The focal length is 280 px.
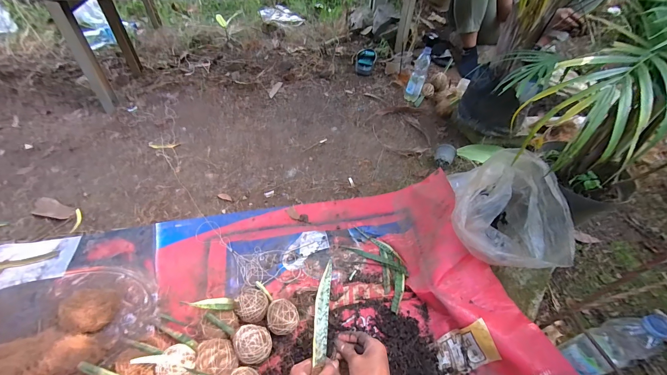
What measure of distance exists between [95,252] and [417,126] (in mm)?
1168

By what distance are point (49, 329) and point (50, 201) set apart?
1.510ft

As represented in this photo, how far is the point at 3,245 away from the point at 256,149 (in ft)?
2.402

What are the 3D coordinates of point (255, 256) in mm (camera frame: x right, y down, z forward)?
(-206, 184, 749)

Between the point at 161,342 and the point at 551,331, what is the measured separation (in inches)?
34.38

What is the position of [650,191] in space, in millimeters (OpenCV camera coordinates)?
(1195, 15, 1063)

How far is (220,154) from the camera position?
3.434 ft

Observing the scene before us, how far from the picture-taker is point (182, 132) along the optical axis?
114.6 cm

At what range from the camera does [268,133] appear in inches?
45.56

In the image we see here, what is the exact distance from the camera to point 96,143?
1.081 m

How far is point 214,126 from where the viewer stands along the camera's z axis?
118.1 cm

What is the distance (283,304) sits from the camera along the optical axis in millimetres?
611

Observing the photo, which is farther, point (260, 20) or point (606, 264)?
point (260, 20)

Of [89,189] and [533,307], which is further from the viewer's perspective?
[89,189]

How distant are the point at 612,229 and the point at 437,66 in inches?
44.95

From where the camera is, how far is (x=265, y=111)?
1.268 metres

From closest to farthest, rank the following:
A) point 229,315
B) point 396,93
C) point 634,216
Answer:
point 229,315
point 634,216
point 396,93

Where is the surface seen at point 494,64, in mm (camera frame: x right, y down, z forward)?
(563, -432, 989)

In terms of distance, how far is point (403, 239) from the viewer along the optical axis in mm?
793

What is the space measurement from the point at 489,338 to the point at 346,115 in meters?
0.990

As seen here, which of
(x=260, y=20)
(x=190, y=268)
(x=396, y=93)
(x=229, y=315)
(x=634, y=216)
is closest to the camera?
(x=229, y=315)

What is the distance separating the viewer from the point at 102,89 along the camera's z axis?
1150mm

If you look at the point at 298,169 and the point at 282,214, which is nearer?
the point at 282,214
